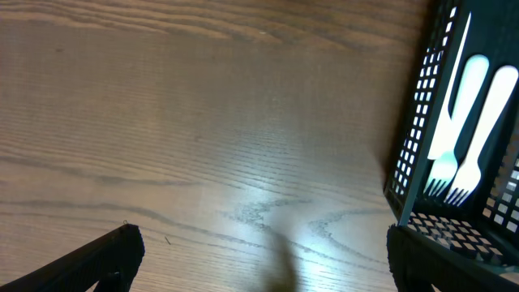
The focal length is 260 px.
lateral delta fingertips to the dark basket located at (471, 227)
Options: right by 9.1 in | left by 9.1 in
right by 9.1 in
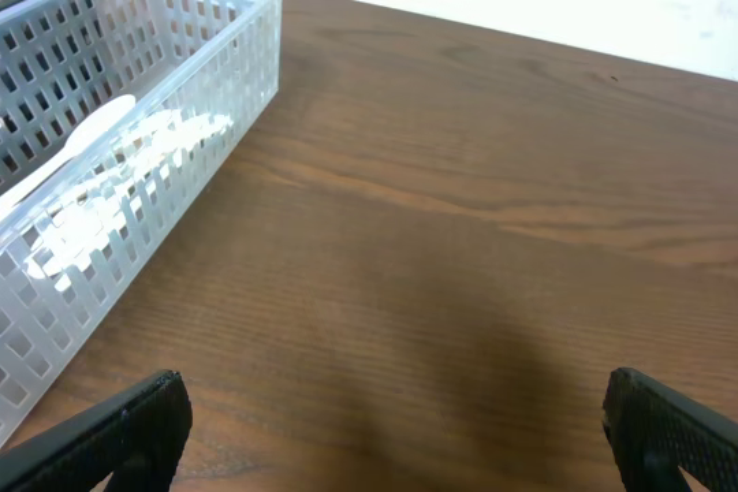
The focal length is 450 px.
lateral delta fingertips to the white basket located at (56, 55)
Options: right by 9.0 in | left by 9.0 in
left by 9.0 in
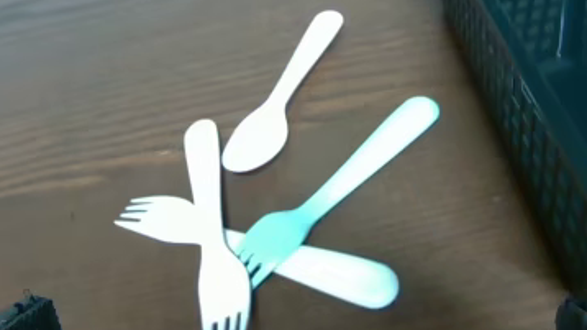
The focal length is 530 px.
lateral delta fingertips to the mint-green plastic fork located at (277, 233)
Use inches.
Left by 0.4 in
